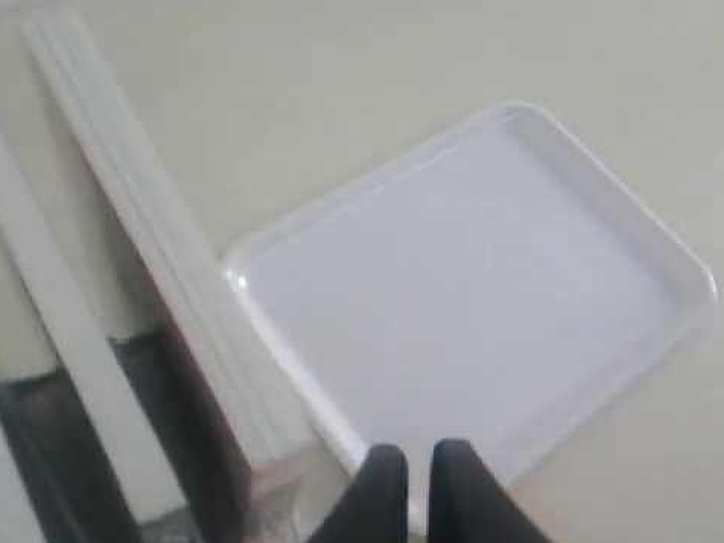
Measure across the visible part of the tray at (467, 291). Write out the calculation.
Actual size ≈ 20.0 cm
Edge pixels: (394, 162), (568, 433)
Apparent size = √((568 - 394)² + (433 - 162)²) = 322 px
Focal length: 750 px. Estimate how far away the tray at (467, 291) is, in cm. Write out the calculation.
Depth = focal length · actual size / apparent size = 750 · 20.0 / 322 = 46.6 cm
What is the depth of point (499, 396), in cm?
41.4
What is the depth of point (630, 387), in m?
0.43
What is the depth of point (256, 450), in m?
0.17
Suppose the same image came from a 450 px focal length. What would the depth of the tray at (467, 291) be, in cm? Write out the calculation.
Depth = focal length · actual size / apparent size = 450 · 20.0 / 322 = 28.0 cm
